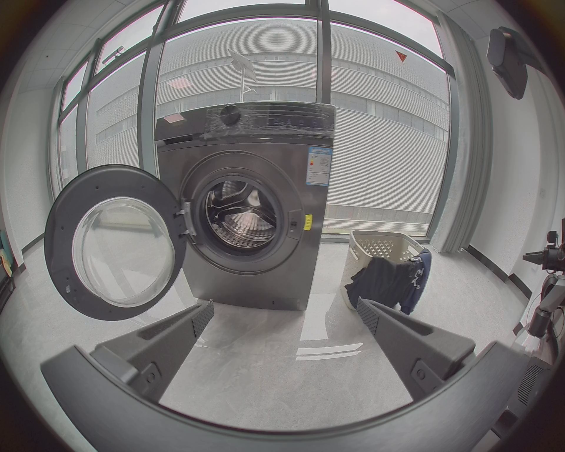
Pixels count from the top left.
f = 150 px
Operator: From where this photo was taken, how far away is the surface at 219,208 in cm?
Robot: 79.0cm
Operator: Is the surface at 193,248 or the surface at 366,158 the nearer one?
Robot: The surface at 193,248
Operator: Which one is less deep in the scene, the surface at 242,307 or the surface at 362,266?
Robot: The surface at 362,266
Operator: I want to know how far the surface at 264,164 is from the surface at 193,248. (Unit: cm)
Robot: 42.7cm
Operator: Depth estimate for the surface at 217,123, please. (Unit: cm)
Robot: 36.6cm
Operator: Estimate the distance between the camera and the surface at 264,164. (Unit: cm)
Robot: 42.4cm
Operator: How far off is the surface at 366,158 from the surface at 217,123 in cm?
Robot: 117.3cm
